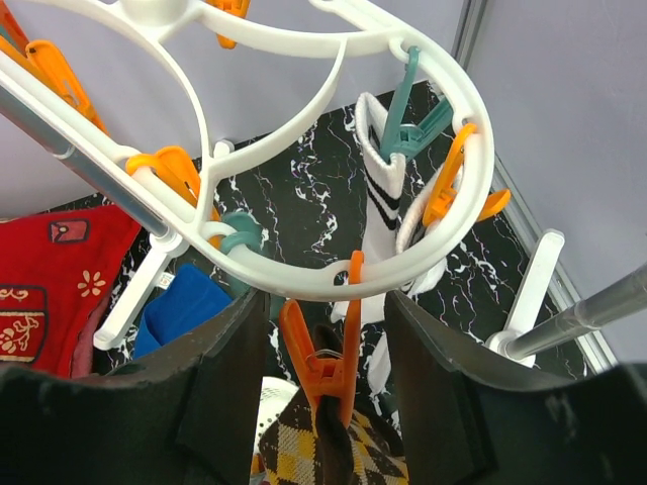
Input: How far away from the viewer does the orange plastic peg @ <321, 369> sit? Give it in millimetres. Roughly is fine. Reply in plain English.
Output: Its depth is about 156 mm.
Input: What's the as-the-crow-flies distance from point <395, 329> to point <110, 279>? Give it in millimetres. Roughly is fine. Reply in plain English.
Output: Approximately 585 mm.
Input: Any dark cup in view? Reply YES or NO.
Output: NO
